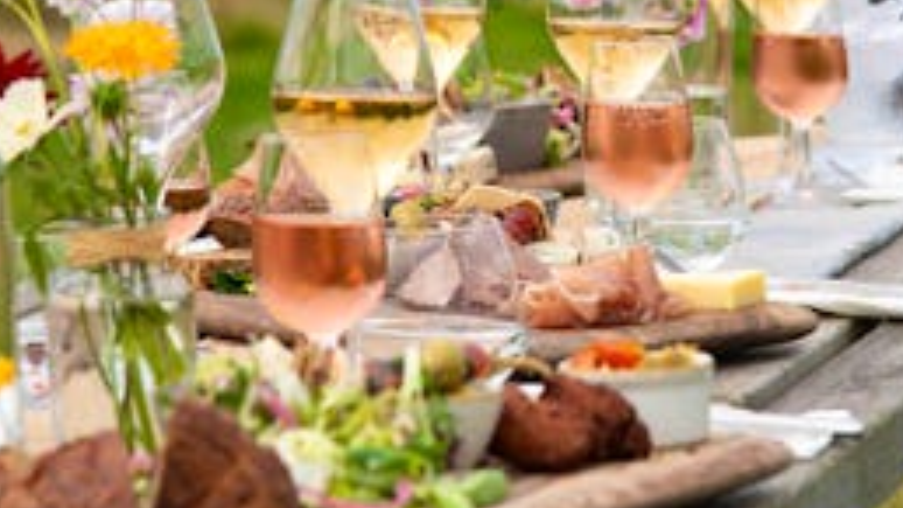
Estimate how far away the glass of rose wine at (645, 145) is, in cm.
219.3
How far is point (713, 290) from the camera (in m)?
2.033
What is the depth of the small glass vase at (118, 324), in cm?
170.4
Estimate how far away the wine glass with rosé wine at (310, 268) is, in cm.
173.0
